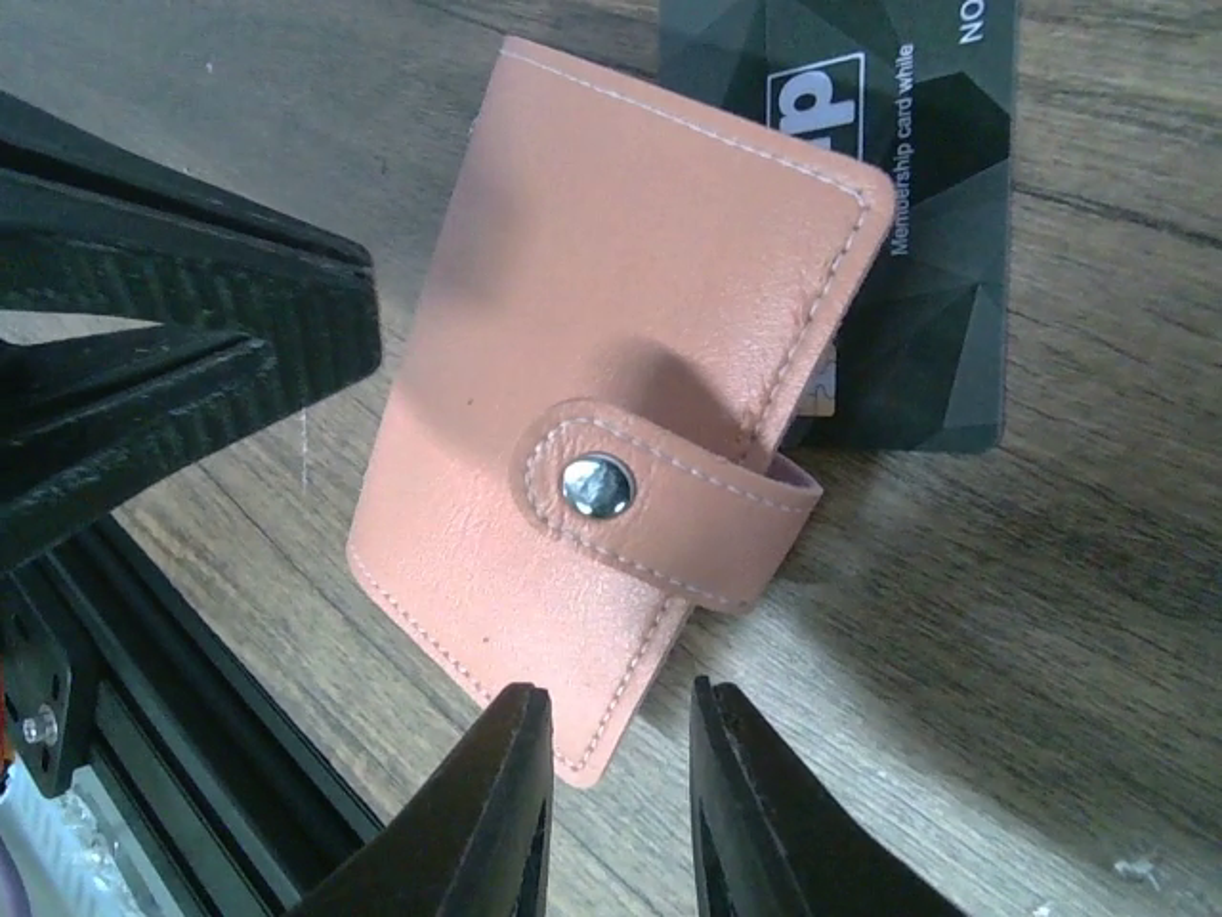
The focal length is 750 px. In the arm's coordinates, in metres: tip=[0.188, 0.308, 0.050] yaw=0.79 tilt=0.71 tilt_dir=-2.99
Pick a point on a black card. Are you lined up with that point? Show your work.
Black card: pixel (898, 85)
Going straight down, the gripper lands at: (743, 656)
Gap right in the picture: about 0.024 m
Gap up in the picture: about 0.088 m
Picture right, in the arm's axes = (cos(yaw), sin(yaw)) = (cos(0.79), sin(0.79)) = (0.704, 0.710)
Picture up, in the arm's axes = (-sin(yaw), cos(yaw)) = (-0.710, 0.704)
Move = gap right * picture right + gap up * picture up = 0.024 * (0.704, 0.710) + 0.088 * (-0.710, 0.704) = (-0.046, 0.079) m
Goal = tip + move = (0.188, 0.308) + (-0.046, 0.079) = (0.142, 0.387) m
Length of the move = sqrt((-0.046)^2 + 0.079^2) = 0.091 m
Lined up (within 0.02 m)? 0.091 >= 0.02, so no
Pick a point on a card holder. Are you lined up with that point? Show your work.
Card holder: pixel (652, 258)
Going straight down, the gripper lands at: (743, 656)
Gap right in the picture: about -0.005 m
Gap up in the picture: about 0.063 m
Picture right, in the arm's axes = (cos(yaw), sin(yaw)) = (cos(0.79), sin(0.79)) = (0.704, 0.710)
Picture up, in the arm's axes = (-sin(yaw), cos(yaw)) = (-0.710, 0.704)
Move = gap right * picture right + gap up * picture up = -0.005 * (0.704, 0.710) + 0.063 * (-0.710, 0.704) = (-0.048, 0.041) m
Goal = tip + move = (0.188, 0.308) + (-0.048, 0.041) = (0.140, 0.349) m
Length of the move = sqrt((-0.048)^2 + 0.041^2) = 0.063 m
Lined up (within 0.02 m)? 0.063 >= 0.02, so no
